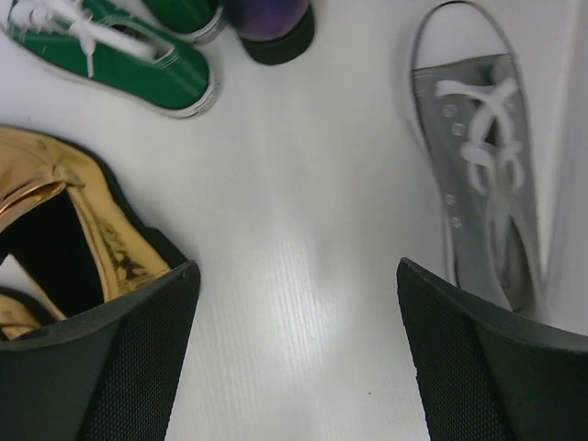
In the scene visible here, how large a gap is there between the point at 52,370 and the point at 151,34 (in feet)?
0.99

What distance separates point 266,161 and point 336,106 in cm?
8.0

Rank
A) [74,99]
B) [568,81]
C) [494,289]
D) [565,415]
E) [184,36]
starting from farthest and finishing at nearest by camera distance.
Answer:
[74,99], [184,36], [568,81], [494,289], [565,415]

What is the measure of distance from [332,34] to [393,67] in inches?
2.53

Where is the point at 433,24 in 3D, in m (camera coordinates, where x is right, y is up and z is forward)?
(0.103, 0.152, 0.274)

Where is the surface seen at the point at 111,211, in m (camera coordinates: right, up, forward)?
(-0.162, 0.009, 0.308)

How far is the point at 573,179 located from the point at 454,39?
0.15m

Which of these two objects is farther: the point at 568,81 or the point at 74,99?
the point at 74,99

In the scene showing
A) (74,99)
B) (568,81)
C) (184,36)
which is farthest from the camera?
(74,99)

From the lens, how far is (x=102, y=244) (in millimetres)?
264

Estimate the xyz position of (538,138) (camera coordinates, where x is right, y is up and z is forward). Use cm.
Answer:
(19.9, 6.9, 29.5)

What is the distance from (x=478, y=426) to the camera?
0.08 meters

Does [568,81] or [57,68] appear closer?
[568,81]

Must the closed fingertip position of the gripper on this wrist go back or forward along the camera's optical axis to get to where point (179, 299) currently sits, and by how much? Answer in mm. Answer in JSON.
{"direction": "back", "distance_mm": 26}

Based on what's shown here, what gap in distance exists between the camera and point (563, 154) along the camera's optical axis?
292mm

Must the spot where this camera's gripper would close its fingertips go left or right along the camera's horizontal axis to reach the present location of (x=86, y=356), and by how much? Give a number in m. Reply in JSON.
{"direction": "left", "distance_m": 0.041}

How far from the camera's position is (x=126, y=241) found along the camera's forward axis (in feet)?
0.96

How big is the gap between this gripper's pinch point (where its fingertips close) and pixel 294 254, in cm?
17.5

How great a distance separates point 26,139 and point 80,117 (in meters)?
0.05

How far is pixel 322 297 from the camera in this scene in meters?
0.32

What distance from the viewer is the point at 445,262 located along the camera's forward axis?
11.96 inches

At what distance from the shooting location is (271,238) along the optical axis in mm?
327

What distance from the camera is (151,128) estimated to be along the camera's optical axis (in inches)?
13.77

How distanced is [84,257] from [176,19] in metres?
0.22

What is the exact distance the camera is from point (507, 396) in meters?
0.07

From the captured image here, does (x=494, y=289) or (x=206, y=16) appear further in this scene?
(x=206, y=16)

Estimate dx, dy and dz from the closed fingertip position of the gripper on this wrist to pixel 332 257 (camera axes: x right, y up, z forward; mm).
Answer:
(31, -13, 169)
